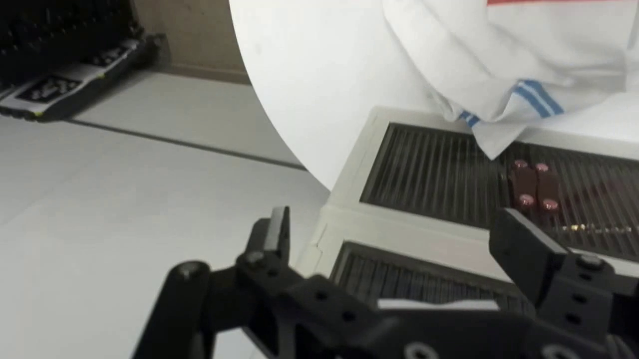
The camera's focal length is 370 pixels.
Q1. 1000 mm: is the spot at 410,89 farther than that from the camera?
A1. nope

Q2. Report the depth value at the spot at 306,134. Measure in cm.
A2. Roughly 72.9 cm from the viewpoint.

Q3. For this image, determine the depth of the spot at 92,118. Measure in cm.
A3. Maybe 123.0 cm.

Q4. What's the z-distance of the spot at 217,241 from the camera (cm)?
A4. Roughly 82.8 cm from the viewpoint.

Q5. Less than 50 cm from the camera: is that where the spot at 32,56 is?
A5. nope

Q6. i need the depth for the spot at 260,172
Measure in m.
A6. 1.004 m, roughly.

